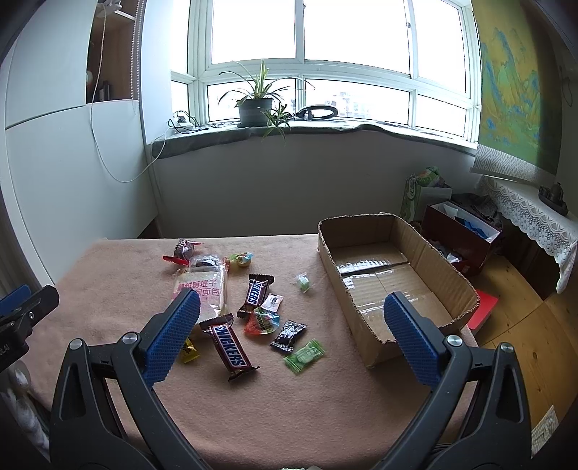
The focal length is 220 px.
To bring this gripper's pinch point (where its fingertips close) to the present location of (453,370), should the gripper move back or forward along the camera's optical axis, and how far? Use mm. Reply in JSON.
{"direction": "back", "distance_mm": 83}

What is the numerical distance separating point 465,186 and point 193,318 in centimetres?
128.5

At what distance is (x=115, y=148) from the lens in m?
0.550

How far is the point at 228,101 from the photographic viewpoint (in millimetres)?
1355

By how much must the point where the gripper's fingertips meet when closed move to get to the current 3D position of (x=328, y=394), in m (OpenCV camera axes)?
(0.040, 0.141, 0.059)

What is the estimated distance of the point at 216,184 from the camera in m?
0.835

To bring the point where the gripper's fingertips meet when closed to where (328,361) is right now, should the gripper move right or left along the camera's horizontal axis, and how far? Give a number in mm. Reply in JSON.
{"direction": "right", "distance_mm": 44}

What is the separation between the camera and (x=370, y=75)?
1.251 m

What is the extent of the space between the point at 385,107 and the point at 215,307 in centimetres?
173.7

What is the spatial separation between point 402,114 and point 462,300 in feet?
5.526

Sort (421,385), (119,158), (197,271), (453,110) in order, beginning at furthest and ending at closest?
(453,110) > (119,158) > (197,271) > (421,385)

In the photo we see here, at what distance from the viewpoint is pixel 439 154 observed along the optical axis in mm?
812

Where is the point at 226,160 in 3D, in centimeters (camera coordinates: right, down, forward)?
(-23.9, -25.8, 79.2)

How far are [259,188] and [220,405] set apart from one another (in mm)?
768

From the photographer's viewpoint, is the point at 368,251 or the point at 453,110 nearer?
the point at 368,251

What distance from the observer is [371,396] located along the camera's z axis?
179mm

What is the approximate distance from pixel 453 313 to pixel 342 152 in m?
0.702

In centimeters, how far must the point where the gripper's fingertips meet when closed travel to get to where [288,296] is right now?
20.7

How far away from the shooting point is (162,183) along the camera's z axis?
81.4 centimetres

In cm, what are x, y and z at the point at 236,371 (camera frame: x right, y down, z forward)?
(-5.8, 15.5, 20.1)

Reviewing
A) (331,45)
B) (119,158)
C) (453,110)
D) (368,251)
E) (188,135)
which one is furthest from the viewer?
(453,110)

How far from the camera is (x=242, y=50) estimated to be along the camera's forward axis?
1159 millimetres

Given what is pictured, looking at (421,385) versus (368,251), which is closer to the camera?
(421,385)

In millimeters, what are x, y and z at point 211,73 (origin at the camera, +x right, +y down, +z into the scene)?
(-539, -1072, 1195)

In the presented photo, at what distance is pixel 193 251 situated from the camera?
41.0cm

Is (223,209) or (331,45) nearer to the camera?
(223,209)

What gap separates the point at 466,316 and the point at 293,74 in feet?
5.188
